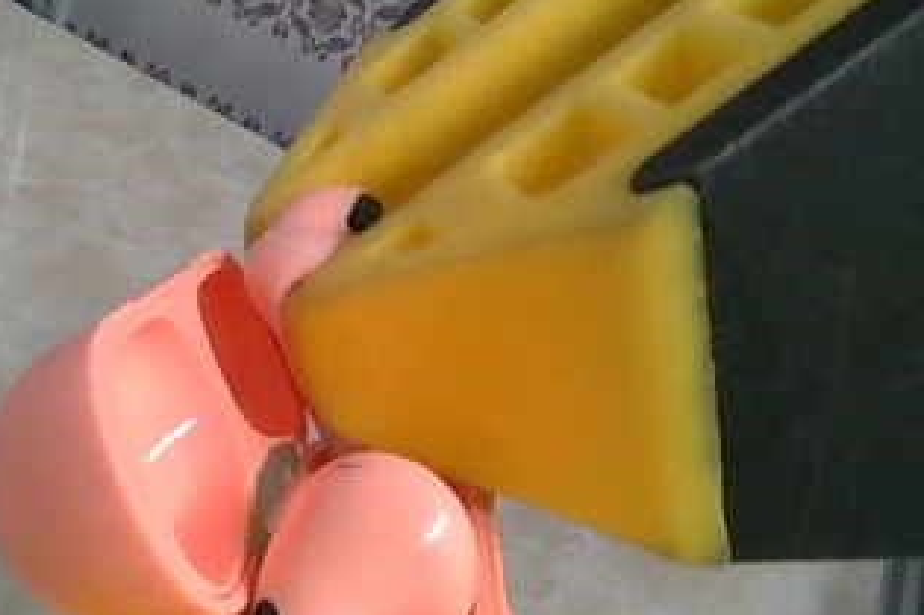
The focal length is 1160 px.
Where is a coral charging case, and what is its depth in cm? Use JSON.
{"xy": [122, 504], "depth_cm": 6.9}
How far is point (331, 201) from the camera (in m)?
0.115
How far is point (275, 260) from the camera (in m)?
0.108
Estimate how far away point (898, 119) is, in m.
0.083
